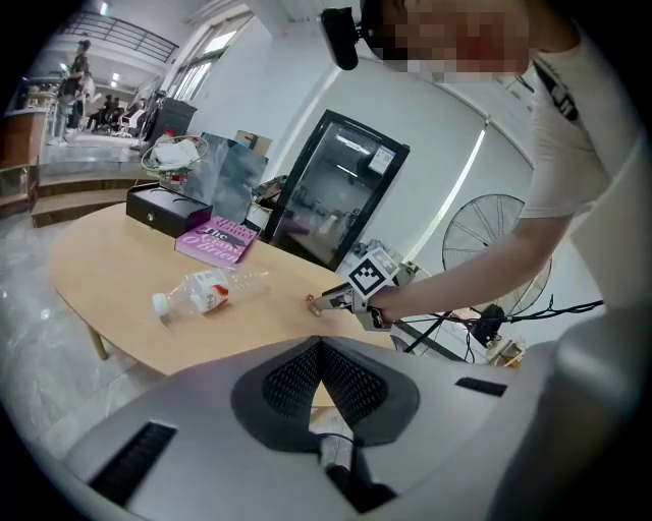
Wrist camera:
What depth would a depth sensor at the camera report for the surface at x=201, y=244? Measure in centimetres. Roughly is fine. Answer in a sentence.
The surface at x=201, y=244 lies at roughly 32 centimetres from the camera.
What's the depth to the surface at x=296, y=345? Measure in centimetres. Roughly is fine. Answer in a sentence.
The range from the camera to the surface at x=296, y=345 is 9 centimetres.
Has the surface at x=416, y=152 got more than 60 centimetres of space between it and the camera? Return a boolean.
True
Which sits closer to the camera, the surface at x=250, y=334 or the surface at x=294, y=311, in this frame? Answer in a sentence.
Looking at the surface at x=250, y=334 and the surface at x=294, y=311, the camera sits closer to the surface at x=250, y=334.
Which is closer to where the photo was taken from, the surface at x=207, y=182 or the surface at x=257, y=354? Answer in a sentence.
Of the surface at x=207, y=182 and the surface at x=257, y=354, the camera is closer to the surface at x=257, y=354.
